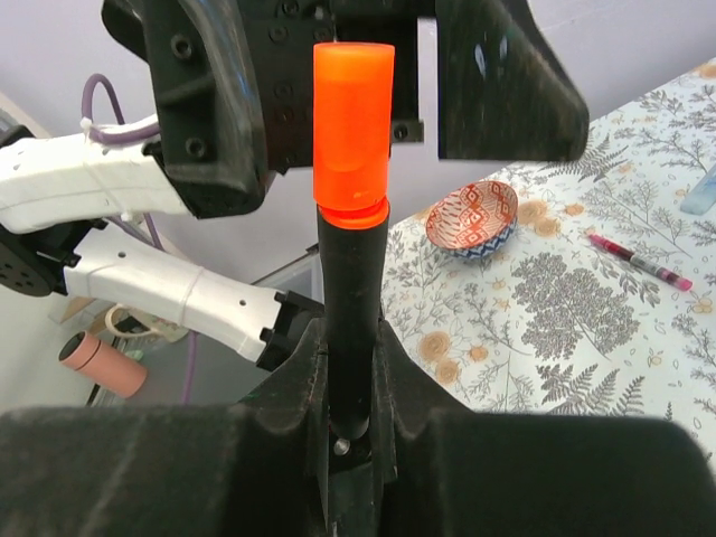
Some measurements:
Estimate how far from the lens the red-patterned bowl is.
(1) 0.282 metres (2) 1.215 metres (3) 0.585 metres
3
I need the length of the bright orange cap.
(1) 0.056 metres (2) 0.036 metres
2
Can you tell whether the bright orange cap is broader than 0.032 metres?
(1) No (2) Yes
1
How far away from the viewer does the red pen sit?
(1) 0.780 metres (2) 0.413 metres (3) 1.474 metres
2
